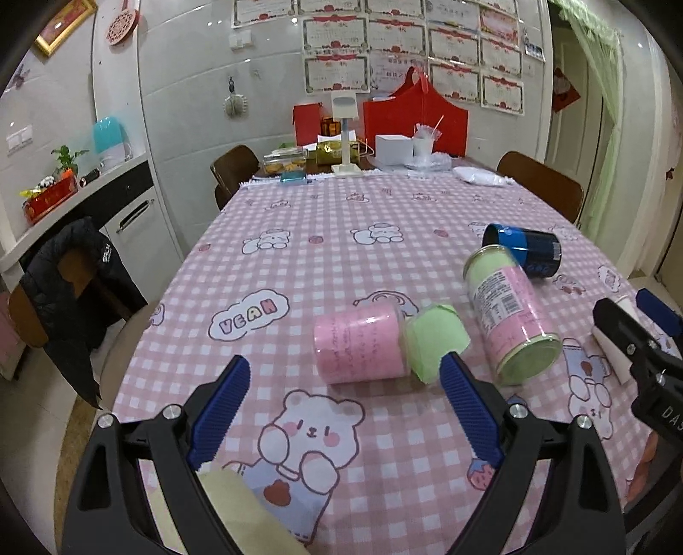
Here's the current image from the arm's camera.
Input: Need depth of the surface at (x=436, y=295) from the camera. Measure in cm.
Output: 29.4
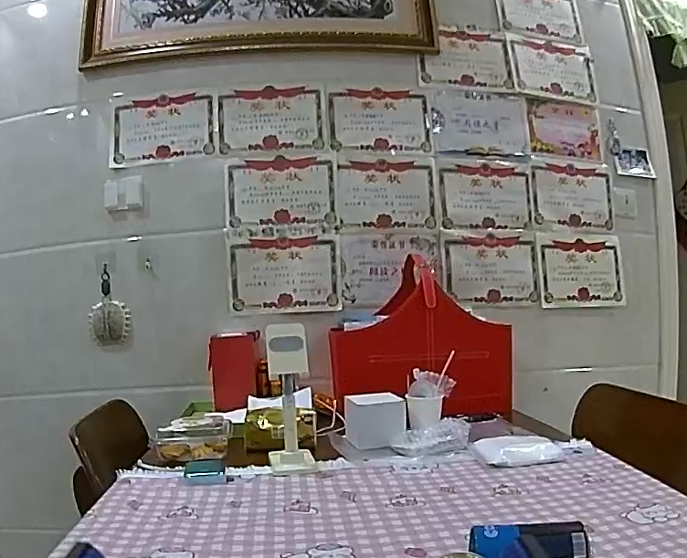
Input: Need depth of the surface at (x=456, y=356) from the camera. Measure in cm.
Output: 124.2
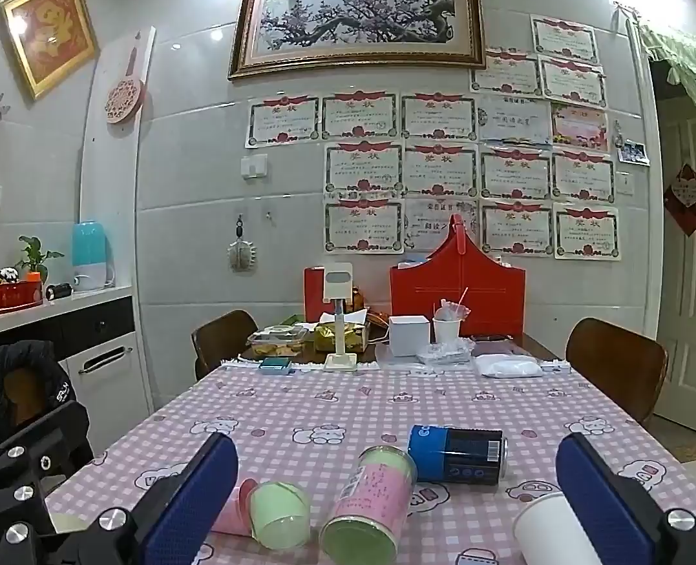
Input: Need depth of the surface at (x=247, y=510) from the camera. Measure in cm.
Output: 32.8
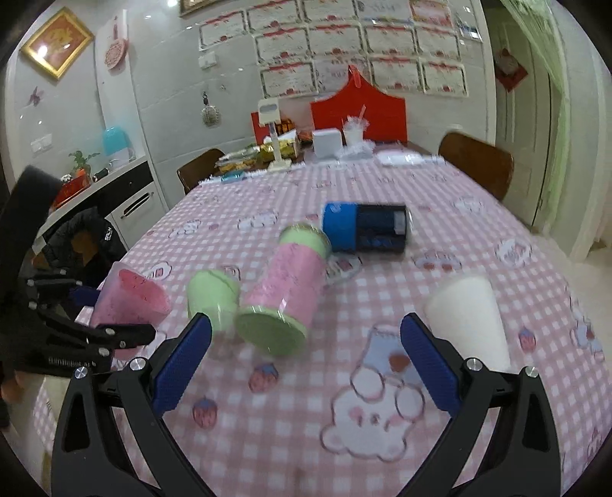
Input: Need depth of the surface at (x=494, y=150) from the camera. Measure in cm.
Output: 51.4
